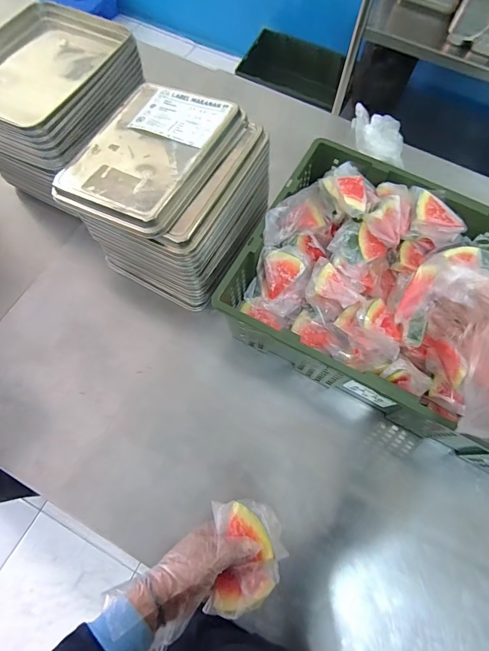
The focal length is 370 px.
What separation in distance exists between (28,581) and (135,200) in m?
1.391

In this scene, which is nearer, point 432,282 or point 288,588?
point 432,282

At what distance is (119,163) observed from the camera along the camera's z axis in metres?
0.592

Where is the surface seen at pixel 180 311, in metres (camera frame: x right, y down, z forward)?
(-0.121, -0.027, 0.715)

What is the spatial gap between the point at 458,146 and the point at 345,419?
6.095 ft

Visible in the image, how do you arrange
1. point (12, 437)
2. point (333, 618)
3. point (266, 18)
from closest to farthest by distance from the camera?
point (333, 618)
point (12, 437)
point (266, 18)

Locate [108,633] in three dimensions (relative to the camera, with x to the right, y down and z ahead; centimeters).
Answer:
(-14.2, 32.1, 39.0)

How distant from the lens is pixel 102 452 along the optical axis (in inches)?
24.81

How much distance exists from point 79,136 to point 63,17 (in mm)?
280

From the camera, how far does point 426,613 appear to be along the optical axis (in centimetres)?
55.4

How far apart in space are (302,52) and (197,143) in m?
1.741

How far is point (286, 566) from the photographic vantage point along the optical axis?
1.886 feet

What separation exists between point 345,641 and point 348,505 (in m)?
0.179

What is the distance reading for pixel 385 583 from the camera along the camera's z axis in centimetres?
57.0

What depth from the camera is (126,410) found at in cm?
66.2

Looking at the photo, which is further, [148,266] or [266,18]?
[266,18]

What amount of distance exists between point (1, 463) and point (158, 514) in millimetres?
273

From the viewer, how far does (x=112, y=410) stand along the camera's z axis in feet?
2.171

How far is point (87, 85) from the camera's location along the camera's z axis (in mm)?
638

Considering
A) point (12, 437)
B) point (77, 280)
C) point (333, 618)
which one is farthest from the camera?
point (77, 280)

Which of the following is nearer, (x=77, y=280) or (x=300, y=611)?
(x=300, y=611)

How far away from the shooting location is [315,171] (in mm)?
680

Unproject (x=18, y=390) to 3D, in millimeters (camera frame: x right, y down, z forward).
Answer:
(-396, 114, 657)
